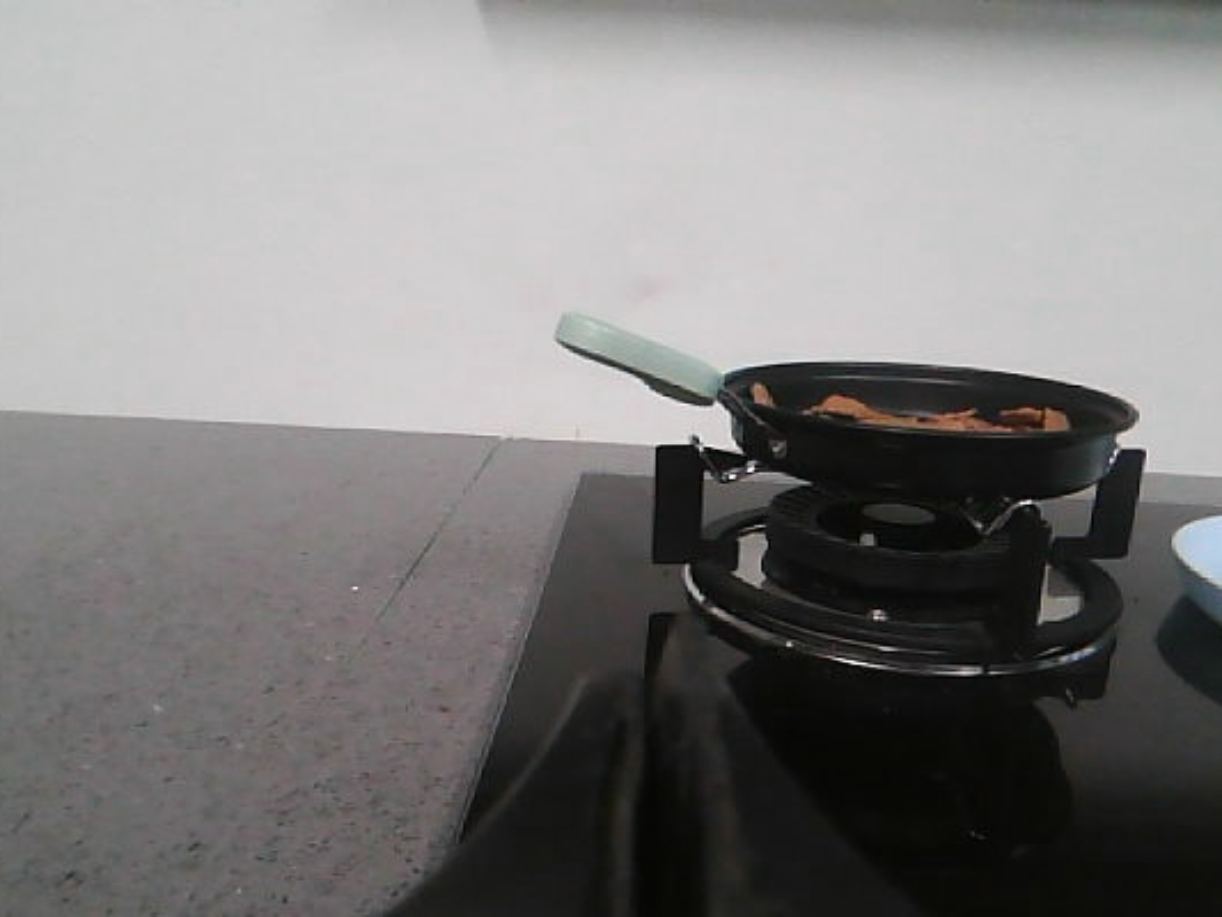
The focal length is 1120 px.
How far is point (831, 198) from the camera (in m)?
0.70
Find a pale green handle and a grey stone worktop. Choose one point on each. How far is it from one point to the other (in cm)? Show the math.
Pale green handle: at (638, 358), depth ≈ 37.9 cm
Grey stone worktop: at (184, 668), depth ≈ 39.0 cm
Difference in the image plane ≈ 18.9 cm
Depth difference = 39.0 - 37.9 = 1.1 cm
Straight-line distance = √(difference in the image plane² + depth difference²) = √(18.9² + 1.1²) = 18.9 cm
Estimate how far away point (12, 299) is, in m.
0.72
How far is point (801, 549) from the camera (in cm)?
44.6
